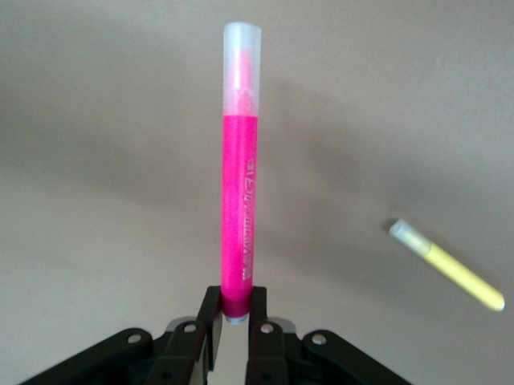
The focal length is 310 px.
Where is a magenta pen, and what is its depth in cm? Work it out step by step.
Location: (238, 172)
Endpoints: (237, 323), (242, 23)
Size in pixels = sqrt((242 - 237)^2 + (323 - 23)^2) = 300 px
Physical size ≈ 12.9 cm
Distance from the camera = focal length * physical size / size in pixels = 310 * 12.9 / 300 = 13.3 cm
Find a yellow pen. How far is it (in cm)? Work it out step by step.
Location: (447, 265)
Endpoints: (439, 271), (451, 255)
Size in pixels = sqrt((451 - 439)^2 + (271 - 255)^2) = 20 px
Physical size ≈ 1.8 cm
Distance from the camera = focal length * physical size / size in pixels = 310 * 1.8 / 20 = 27.9 cm
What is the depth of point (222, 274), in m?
0.14
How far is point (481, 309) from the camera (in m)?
0.30
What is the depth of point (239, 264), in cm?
13.9
